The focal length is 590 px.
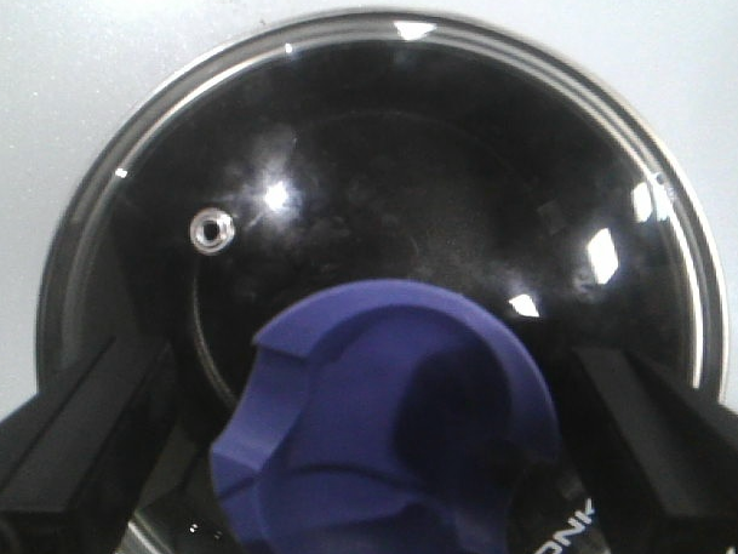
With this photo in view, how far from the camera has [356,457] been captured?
10.5cm

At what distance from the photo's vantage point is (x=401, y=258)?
0.754 feet

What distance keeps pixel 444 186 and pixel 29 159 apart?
0.533ft

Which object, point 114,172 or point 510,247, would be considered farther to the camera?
point 510,247

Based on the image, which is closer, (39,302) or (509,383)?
(509,383)

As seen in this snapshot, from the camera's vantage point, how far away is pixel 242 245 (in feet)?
0.750

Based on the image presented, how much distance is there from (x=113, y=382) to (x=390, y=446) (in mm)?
47

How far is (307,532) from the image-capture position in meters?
0.106

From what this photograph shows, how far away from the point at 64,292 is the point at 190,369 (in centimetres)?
8.3

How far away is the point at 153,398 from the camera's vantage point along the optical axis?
9.8 cm

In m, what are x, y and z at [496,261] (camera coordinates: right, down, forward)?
(0.049, -0.006, 0.228)

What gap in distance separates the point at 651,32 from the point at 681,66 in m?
0.018

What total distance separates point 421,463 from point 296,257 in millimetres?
136

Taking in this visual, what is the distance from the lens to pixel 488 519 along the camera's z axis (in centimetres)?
10.6

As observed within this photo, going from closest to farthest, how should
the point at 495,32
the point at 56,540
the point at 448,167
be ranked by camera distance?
1. the point at 56,540
2. the point at 495,32
3. the point at 448,167

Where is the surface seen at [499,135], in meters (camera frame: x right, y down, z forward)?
(0.045, -0.049, 0.203)

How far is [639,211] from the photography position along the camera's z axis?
0.175 metres

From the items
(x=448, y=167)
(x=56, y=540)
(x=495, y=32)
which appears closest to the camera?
(x=56, y=540)

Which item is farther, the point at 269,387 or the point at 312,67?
the point at 312,67

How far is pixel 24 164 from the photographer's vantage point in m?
0.234

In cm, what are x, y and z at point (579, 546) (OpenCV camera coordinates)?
(5.1, 6.5, 14.9)

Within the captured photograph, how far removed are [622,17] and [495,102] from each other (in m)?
0.091

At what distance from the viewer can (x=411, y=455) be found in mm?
105
